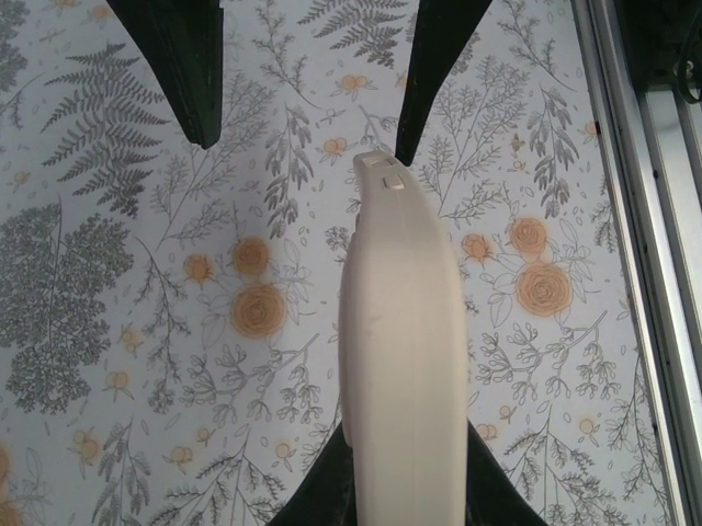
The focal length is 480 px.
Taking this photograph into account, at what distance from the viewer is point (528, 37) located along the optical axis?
1.235 ft

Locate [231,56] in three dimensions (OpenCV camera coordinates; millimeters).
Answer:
(-97, -169, 398)

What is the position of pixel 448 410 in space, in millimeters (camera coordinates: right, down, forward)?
(13, 20, 65)

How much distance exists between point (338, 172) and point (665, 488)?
1.025ft

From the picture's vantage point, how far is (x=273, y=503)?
12.32 inches

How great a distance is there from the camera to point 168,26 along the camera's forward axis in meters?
0.152

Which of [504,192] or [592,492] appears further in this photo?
[504,192]

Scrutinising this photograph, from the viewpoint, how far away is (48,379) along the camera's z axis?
0.348 meters

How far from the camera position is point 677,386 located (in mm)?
302

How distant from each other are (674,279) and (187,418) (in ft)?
1.161

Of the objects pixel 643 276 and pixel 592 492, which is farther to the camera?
pixel 643 276

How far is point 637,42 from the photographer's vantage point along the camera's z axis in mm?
355

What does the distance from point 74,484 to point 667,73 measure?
1.704 feet

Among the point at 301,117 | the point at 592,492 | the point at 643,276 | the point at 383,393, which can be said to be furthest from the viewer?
the point at 301,117

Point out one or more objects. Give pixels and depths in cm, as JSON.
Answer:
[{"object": "cream phone case", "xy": [400, 351], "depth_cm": 6.4}]

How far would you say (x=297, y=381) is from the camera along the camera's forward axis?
1.082 feet

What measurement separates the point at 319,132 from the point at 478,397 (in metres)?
0.230

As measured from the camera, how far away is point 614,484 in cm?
29.3
